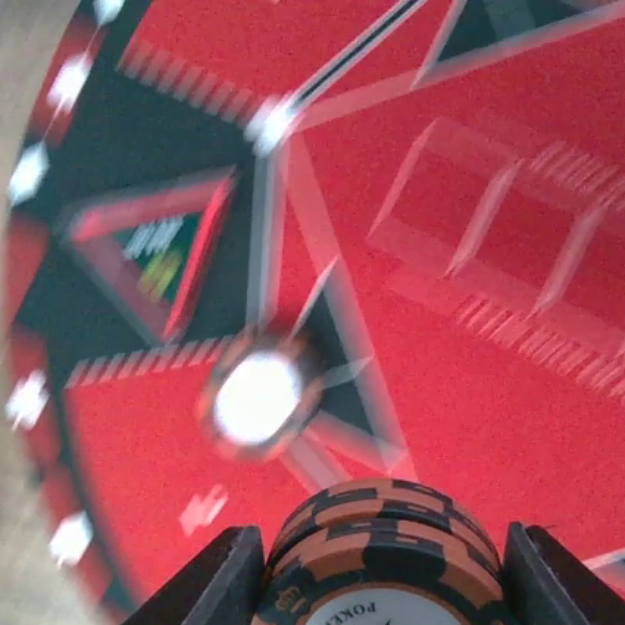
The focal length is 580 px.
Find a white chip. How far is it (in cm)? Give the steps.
Position in the image: (261, 393)
Opposite edges: (223, 433), (291, 364)
Size in pixels = √((291 - 223)² + (433 - 364)²) = 97 px
True size ≈ 3.5 cm
Distance = focal length · true size / size in pixels = 580 · 3.5 / 97 = 20.9 cm
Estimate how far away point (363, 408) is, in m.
0.23
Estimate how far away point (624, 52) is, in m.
0.22
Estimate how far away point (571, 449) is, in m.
0.22
